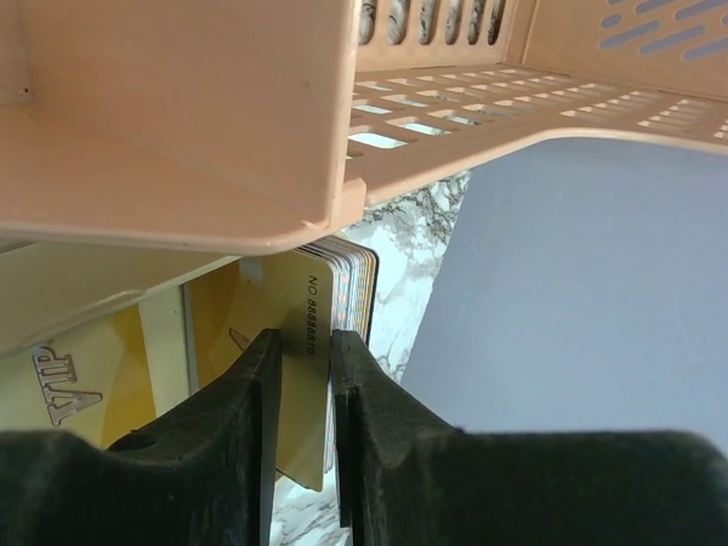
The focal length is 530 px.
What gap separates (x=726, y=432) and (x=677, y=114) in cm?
22.1

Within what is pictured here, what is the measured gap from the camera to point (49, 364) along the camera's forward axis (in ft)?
0.443

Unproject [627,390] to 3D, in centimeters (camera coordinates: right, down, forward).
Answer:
(17.3, 7.7, 35.4)

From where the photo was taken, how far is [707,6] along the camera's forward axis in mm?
245

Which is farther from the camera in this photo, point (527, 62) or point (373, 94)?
point (527, 62)

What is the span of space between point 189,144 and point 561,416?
36.5 cm

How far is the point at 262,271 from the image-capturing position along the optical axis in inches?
5.65

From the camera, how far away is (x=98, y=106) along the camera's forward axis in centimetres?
9.8

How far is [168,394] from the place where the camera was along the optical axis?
0.572 feet

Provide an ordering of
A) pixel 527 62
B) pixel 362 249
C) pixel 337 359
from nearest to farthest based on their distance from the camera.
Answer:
pixel 337 359 < pixel 362 249 < pixel 527 62

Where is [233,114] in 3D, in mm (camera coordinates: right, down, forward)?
(-19, -23, 77)

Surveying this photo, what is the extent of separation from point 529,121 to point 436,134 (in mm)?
40

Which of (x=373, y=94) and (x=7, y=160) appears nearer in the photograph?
(x=7, y=160)

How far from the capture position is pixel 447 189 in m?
0.324

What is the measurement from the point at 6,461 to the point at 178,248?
3.7 cm

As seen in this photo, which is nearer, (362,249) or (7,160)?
(7,160)

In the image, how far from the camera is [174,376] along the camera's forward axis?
17.4 cm

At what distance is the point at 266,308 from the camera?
0.147 metres

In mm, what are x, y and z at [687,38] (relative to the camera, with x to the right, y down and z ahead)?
(151, -110, 253)

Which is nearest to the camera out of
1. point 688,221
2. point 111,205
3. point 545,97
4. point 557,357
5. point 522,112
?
point 111,205

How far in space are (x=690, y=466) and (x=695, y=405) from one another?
0.356 metres

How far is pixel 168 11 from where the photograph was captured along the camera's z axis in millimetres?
79

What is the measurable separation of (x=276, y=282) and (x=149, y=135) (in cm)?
6.0
